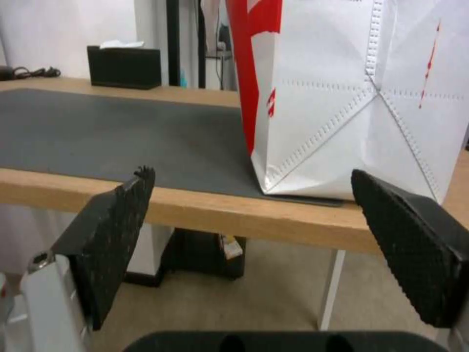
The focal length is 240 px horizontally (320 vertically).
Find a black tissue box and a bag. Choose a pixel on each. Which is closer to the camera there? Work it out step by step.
Black tissue box: at (124, 67), depth ≈ 77.9 cm
Bag: at (351, 84), depth ≈ 25.1 cm
Comparison: 25.1 < 77.9
Answer: bag
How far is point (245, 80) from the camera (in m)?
0.291
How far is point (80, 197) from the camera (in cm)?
29.6
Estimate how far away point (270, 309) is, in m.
1.155
